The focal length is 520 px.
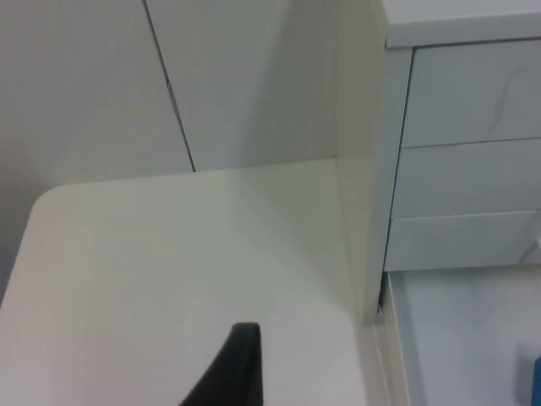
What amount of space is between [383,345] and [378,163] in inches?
9.41

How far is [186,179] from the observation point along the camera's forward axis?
70.3 cm

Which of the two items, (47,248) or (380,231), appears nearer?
(380,231)

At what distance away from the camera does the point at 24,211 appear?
75.0 cm

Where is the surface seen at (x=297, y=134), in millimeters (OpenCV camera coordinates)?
(31, -100, 668)

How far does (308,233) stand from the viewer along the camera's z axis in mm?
626

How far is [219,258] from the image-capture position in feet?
2.00

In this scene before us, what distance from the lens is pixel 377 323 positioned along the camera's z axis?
0.54 metres

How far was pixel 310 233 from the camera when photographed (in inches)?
24.61

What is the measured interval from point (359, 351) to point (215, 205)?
10.42 inches

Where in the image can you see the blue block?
(536, 380)

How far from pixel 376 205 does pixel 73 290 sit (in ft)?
1.25

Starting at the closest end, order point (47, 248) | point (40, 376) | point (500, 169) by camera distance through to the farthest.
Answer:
1. point (500, 169)
2. point (40, 376)
3. point (47, 248)

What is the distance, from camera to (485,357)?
485 millimetres

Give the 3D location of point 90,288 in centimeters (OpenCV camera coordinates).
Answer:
(-21.0, 8.6, 59.7)

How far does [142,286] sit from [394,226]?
1.028 ft

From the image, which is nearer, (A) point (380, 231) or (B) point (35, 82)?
(A) point (380, 231)

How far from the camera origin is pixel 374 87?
33.3 centimetres
